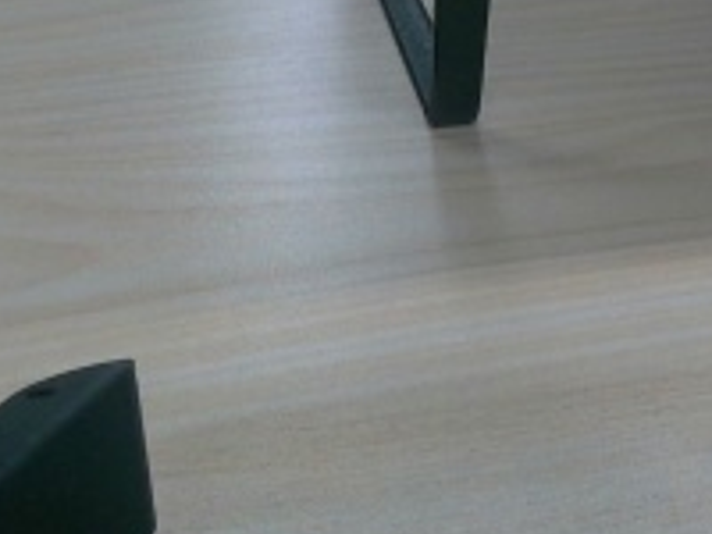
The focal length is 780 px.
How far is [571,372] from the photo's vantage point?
15.5 cm

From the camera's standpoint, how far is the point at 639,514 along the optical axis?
0.13 metres

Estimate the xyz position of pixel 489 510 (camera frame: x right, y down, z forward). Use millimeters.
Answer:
(24, 44, 134)

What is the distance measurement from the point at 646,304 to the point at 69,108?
0.17 meters

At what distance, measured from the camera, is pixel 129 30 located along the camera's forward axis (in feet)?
0.88

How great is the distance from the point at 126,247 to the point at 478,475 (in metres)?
0.10

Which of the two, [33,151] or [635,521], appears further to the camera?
[33,151]

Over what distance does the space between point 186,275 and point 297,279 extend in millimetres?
25

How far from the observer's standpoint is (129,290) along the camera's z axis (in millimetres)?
182

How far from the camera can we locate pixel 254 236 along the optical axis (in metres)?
0.19

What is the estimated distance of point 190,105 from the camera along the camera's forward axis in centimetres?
23.3

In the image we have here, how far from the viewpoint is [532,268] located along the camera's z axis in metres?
0.18

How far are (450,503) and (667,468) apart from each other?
0.04m

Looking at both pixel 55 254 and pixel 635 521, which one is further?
pixel 55 254

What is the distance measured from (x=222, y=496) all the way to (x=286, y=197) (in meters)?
0.09

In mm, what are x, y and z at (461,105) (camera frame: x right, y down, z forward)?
(31, -47, 227)

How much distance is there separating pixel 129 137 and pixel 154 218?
1.43 inches

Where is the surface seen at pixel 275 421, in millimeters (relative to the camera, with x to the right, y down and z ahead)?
(-15, 30, 153)

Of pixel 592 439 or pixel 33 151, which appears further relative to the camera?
pixel 33 151

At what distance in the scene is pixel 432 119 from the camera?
0.23m

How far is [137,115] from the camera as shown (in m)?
0.23
